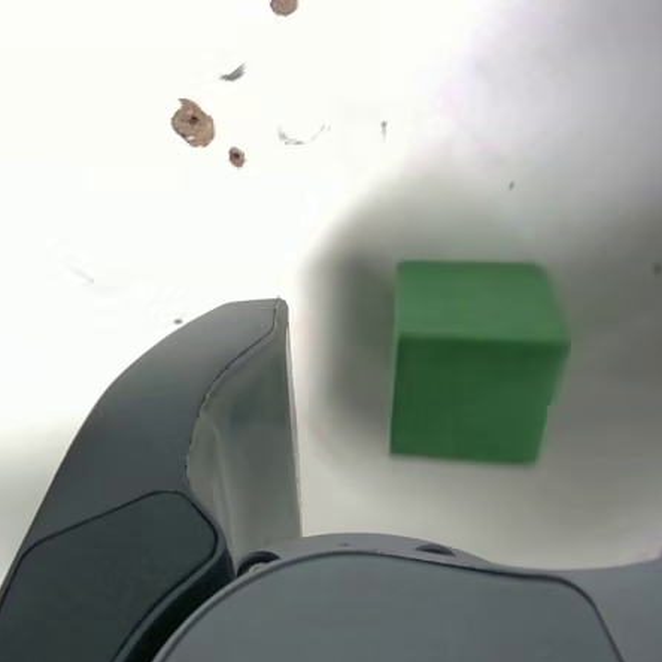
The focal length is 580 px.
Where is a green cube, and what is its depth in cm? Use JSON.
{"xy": [482, 336], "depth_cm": 13.5}
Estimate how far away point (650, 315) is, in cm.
16.7
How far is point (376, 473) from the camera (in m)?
0.22
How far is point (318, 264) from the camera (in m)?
0.18
